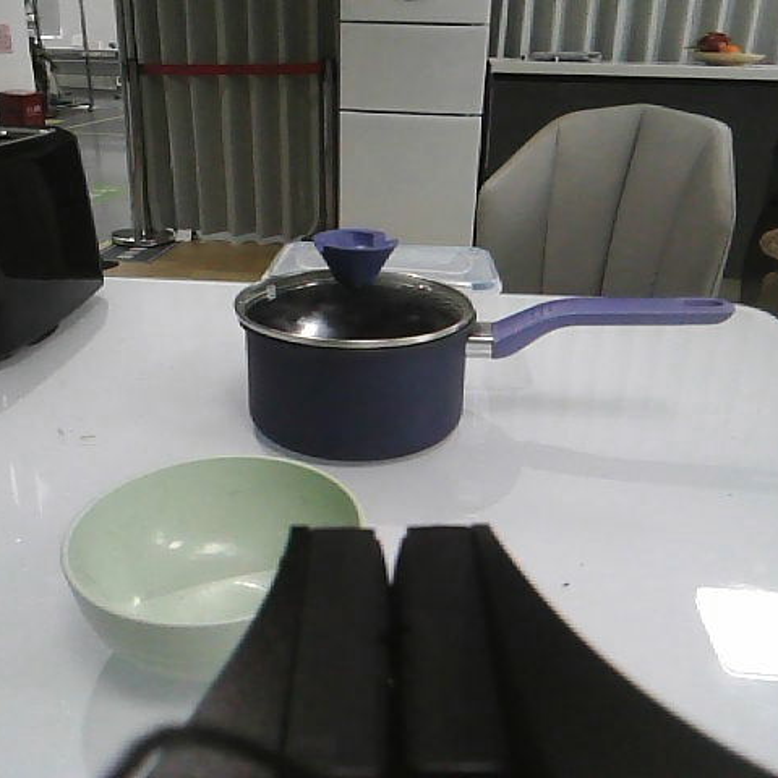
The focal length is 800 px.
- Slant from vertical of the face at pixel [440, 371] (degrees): 2
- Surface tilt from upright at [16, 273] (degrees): 2
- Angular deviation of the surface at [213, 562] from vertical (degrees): 87
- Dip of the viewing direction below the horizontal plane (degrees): 24
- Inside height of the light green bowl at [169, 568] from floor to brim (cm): 5.6
